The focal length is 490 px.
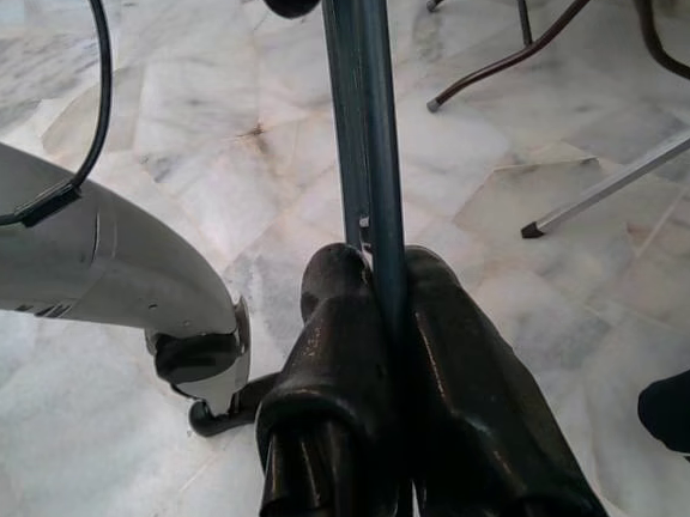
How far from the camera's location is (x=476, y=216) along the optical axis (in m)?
0.94

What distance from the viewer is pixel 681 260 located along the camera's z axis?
86.3 cm

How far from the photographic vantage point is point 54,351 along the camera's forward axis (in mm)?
856

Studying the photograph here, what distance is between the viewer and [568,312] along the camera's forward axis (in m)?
0.82

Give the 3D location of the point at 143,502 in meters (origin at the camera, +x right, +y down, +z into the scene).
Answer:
(-0.303, 0.366, 0.711)

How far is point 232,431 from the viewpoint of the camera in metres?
0.75

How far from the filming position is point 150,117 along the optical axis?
116.9cm

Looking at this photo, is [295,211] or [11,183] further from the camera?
[295,211]

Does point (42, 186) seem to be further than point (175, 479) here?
No

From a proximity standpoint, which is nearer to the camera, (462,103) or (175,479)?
(175,479)

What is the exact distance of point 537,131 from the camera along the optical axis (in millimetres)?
1029

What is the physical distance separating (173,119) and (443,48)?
0.69 meters

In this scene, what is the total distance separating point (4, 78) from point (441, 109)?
1225 millimetres

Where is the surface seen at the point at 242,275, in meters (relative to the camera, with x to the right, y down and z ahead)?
(-0.194, 0.033, 0.906)

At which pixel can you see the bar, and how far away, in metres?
[373, 151], 0.073 metres

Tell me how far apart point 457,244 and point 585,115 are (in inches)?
17.10

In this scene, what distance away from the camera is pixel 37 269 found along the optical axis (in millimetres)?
260

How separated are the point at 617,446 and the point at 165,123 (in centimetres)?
111.8
